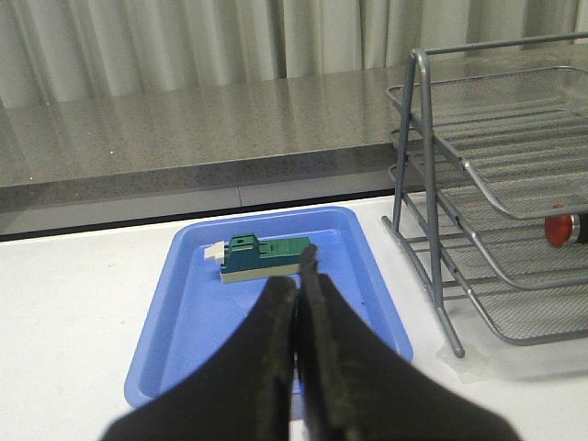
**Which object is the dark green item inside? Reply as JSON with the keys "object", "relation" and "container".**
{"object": "dark green item", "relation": "in", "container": "blue tray"}

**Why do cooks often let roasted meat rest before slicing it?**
Resting helps the meat keep more of its juices when it is cut.

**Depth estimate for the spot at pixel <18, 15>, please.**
118.6 cm

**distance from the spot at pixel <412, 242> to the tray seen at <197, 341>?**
29.8 cm

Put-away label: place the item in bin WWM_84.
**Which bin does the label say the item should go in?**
Bin WWM_84

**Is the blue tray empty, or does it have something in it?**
The blue tray has something in it.

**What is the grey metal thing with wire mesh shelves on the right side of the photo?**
A wire mesh rack

